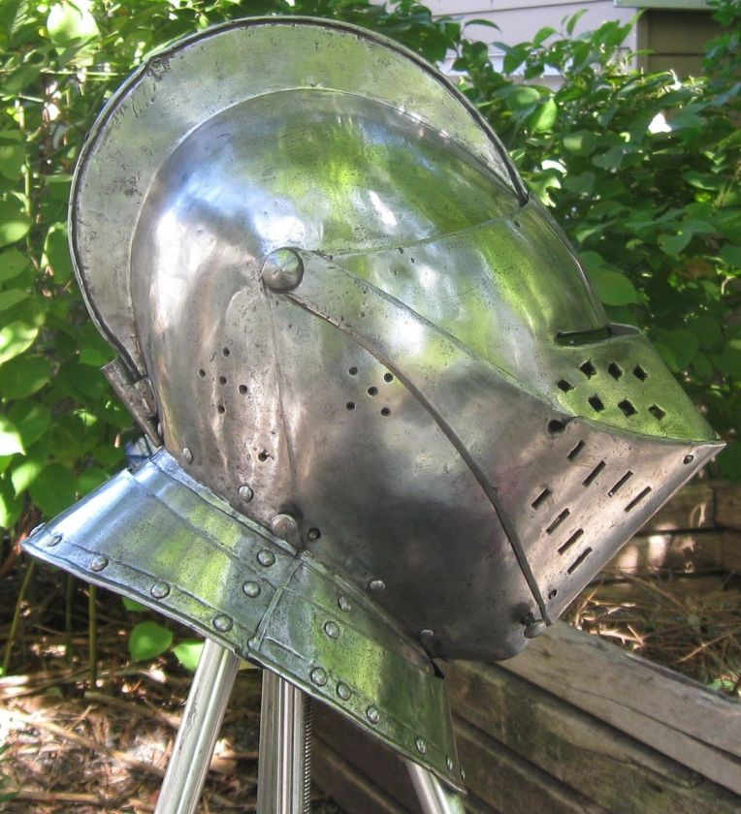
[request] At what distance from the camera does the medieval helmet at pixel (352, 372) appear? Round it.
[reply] Around 73cm
